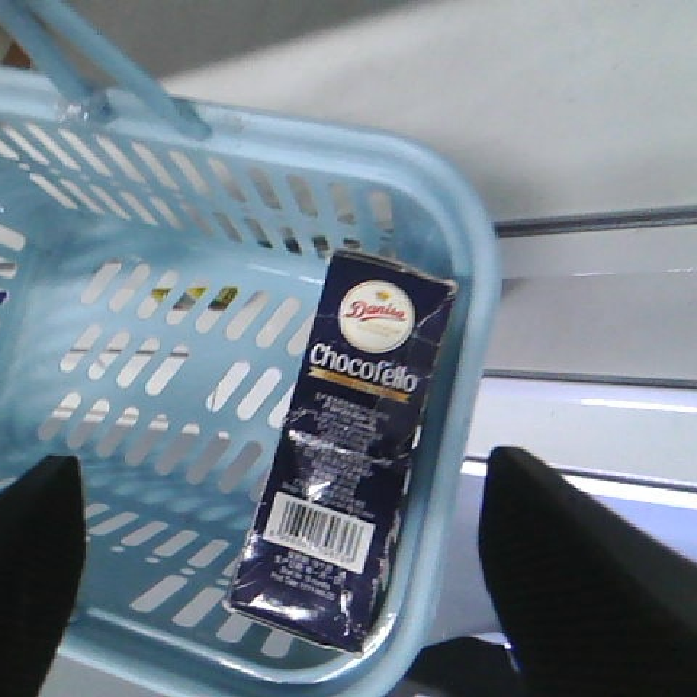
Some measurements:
the depth move for the light blue basket at (115, 320) to reach the basket handle at (38, 47), relative to the camera, is closer
Horizontal side of the basket handle at (38, 47) where the fingertips appear: right
In image terms, the vertical direction the basket handle at (38, 47) must move to reach the light blue basket at (115, 320) is down.
Answer: to be horizontally centred in the photo, the light blue basket at (115, 320) moves right.
